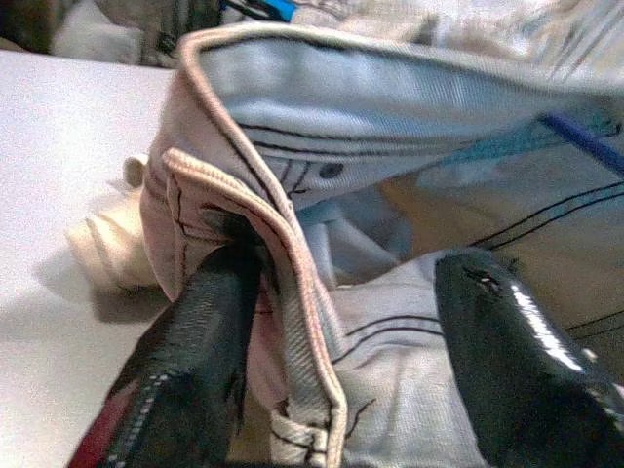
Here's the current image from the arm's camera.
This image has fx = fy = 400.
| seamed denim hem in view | Yes |
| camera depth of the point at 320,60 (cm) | 8.8 |
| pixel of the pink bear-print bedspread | Not visible |
